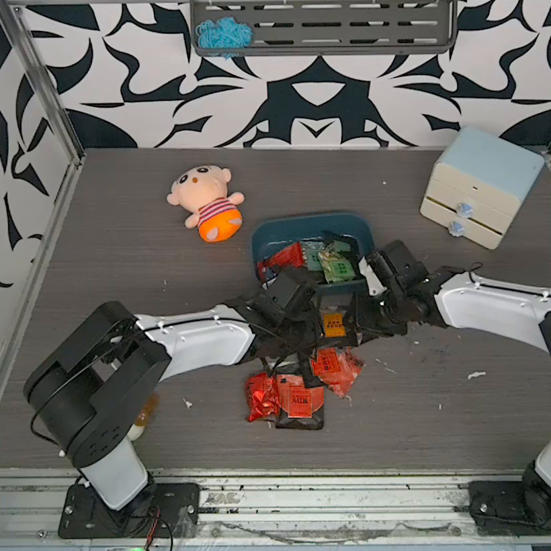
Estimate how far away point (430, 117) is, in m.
1.204
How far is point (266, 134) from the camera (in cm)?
123.2
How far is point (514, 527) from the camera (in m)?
0.733
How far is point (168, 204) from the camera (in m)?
1.063
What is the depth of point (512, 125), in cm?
121.9
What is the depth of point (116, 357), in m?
0.518
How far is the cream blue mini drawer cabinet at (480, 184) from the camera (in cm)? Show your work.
Endpoints: (454, 230), (505, 138)
Actual size ≈ 20.7 cm
Apparent size = √((505 - 454)² + (230 - 138)²) = 105 px
Focal length ≈ 510 px
Depth = focal length · actual size / apparent size = 510 · 20.7 / 105 = 100.5 cm
